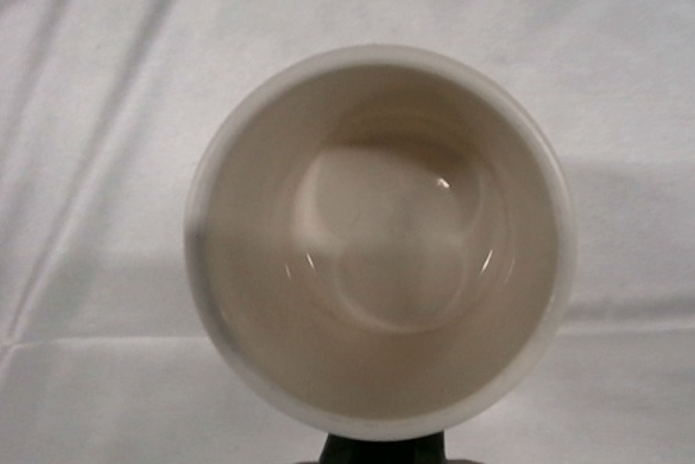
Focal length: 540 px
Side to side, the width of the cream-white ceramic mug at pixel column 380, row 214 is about 0.10m.
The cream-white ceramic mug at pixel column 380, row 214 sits 0.20m from the camera.
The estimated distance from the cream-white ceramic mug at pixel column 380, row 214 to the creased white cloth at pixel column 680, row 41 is 0.19m.
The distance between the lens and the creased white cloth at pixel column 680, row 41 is 0.28m.
